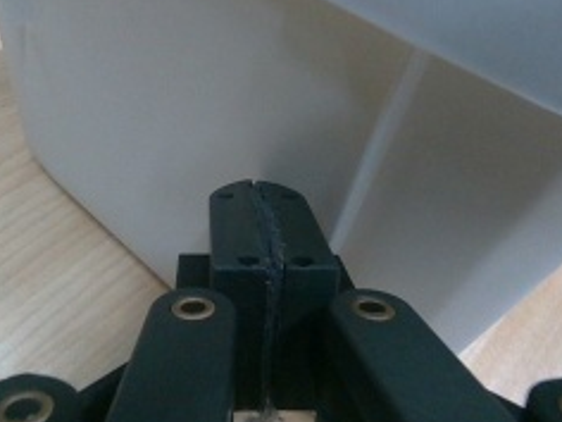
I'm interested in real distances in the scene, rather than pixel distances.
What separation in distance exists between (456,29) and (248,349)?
54 millimetres

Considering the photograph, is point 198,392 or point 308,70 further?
point 308,70

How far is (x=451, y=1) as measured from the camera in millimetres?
64

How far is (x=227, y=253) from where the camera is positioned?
0.269 ft

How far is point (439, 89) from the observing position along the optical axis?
0.248ft

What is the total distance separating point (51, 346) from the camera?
0.475 feet

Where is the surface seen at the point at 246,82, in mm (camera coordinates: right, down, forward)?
(-7, -23, 94)

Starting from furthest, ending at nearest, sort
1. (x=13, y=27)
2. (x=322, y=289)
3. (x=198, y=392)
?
1. (x=13, y=27)
2. (x=322, y=289)
3. (x=198, y=392)

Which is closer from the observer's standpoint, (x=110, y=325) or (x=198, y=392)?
(x=198, y=392)

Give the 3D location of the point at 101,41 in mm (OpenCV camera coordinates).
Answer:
(-44, -41, 120)

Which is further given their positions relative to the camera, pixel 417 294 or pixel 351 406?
pixel 417 294

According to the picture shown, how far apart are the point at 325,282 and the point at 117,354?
0.306ft

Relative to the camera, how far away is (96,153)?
159 millimetres

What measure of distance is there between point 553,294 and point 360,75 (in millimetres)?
154

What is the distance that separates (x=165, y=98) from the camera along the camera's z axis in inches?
4.51

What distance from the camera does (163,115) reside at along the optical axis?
0.392ft

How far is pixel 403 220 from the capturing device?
0.092 metres

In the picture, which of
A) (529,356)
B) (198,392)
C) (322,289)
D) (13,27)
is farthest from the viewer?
(529,356)

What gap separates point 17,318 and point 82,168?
5.3 cm

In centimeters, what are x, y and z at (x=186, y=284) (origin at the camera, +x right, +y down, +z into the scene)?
(-1.6, 1.3, 8.8)

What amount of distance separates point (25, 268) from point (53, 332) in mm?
26

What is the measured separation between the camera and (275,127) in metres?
0.096
